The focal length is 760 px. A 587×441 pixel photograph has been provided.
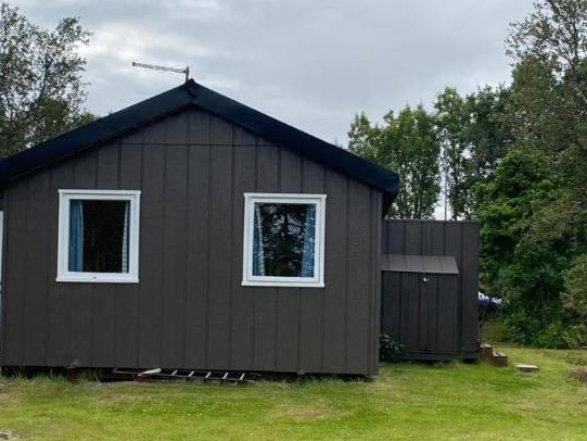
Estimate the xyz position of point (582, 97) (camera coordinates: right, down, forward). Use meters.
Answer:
(3.37, -1.43, 9.01)

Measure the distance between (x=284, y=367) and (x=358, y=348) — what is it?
921 mm

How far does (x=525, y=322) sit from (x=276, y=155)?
1283 centimetres

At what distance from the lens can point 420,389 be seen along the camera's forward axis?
9106 mm

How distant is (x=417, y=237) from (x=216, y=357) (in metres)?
5.40

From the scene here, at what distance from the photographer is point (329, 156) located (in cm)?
908

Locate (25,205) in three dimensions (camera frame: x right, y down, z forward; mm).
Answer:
(-3310, -174, 9312)

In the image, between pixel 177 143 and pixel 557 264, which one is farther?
pixel 557 264

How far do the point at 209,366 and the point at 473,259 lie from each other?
19.2 feet

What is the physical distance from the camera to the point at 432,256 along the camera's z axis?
1316 cm

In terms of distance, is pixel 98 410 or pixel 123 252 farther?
pixel 123 252

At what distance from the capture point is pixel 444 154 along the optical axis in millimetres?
30193

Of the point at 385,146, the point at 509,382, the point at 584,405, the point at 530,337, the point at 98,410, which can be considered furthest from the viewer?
the point at 385,146

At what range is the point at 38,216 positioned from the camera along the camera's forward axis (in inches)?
366

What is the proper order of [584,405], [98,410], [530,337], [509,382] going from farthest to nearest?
[530,337], [509,382], [584,405], [98,410]

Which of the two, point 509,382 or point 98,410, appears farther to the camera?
point 509,382

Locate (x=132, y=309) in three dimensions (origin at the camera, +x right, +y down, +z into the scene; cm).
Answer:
(-196, 108, 917)

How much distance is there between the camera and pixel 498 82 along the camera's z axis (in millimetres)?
27769

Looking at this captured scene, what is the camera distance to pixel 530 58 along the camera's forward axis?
9.23 metres

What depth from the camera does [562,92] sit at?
918 cm

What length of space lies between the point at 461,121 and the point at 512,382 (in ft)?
65.7

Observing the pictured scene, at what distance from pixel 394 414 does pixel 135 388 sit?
10.2 feet

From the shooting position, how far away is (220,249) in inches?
361
